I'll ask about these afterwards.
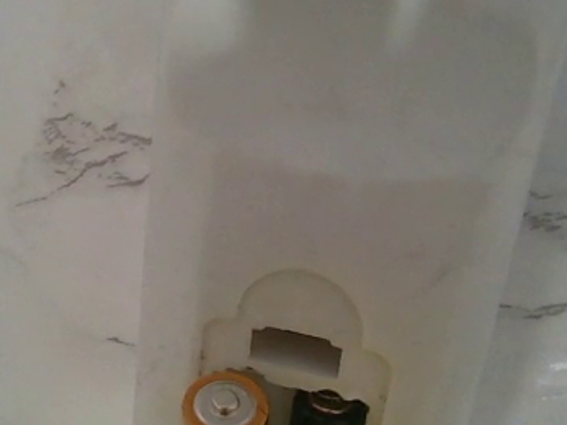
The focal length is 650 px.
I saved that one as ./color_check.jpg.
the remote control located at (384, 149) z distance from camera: 7.7 centimetres
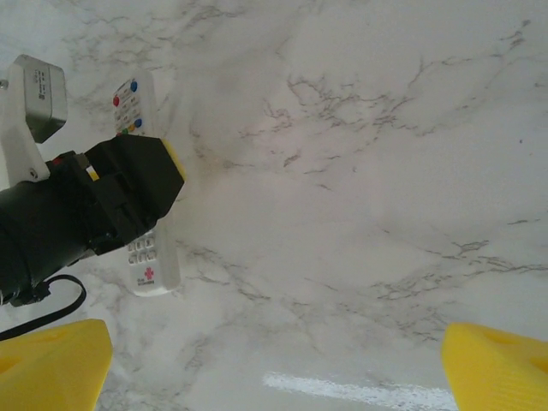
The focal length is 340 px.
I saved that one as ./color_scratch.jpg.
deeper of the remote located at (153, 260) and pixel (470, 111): The remote located at (153, 260)
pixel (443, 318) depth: 20.0 centimetres
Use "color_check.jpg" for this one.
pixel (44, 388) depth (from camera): 11.6 centimetres
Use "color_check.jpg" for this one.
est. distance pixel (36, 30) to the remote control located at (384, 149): 6.0 centimetres
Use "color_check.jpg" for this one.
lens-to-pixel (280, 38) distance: 7.9 centimetres
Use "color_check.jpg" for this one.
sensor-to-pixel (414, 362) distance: 8.7 centimetres
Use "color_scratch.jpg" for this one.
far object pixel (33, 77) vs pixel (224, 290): Pixel (224, 290)
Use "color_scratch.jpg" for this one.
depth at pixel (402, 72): 21.5 centimetres
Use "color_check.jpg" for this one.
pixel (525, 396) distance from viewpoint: 10.3 centimetres
